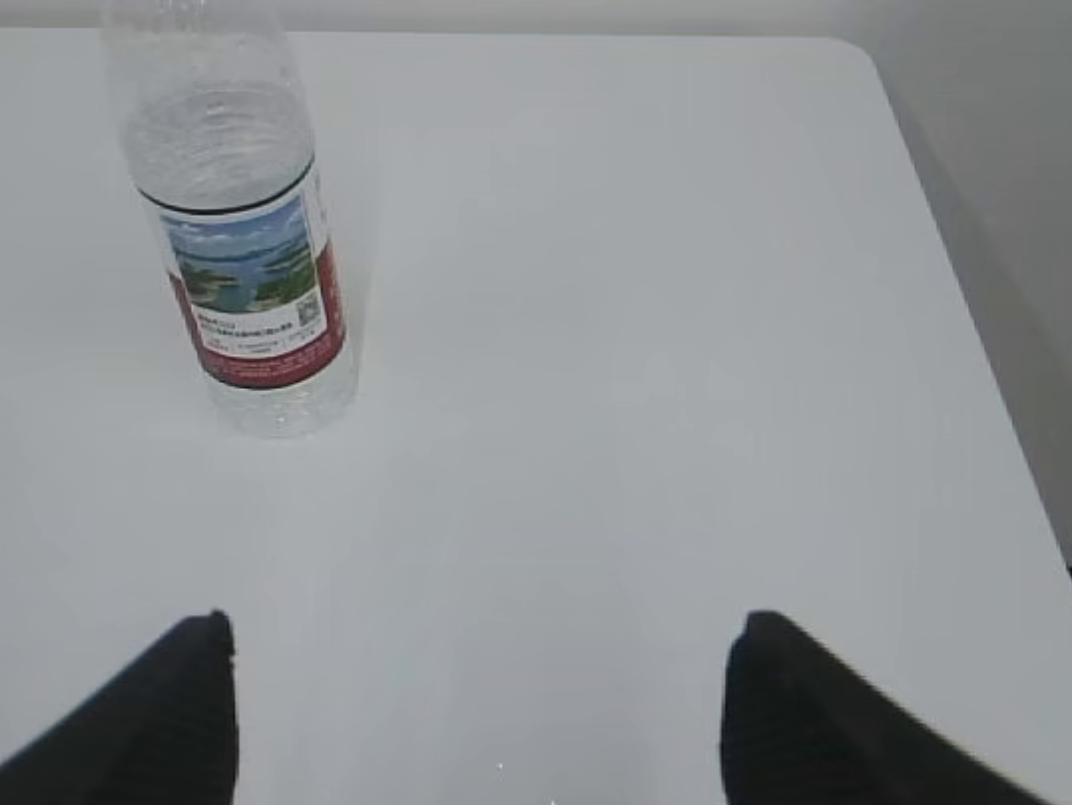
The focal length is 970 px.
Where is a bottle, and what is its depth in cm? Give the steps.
Pixel: (240, 240)
Edges: (153, 227), (321, 194)
Size in the image = √((321 − 153)² + (227 − 194)²) = 171 px
Actual size ≈ 5.8 cm
Distance = focal length × actual size / size in the image = 970 × 5.8 / 171 = 32.9 cm
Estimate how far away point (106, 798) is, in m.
0.080
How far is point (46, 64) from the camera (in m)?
0.591
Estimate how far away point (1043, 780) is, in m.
0.334
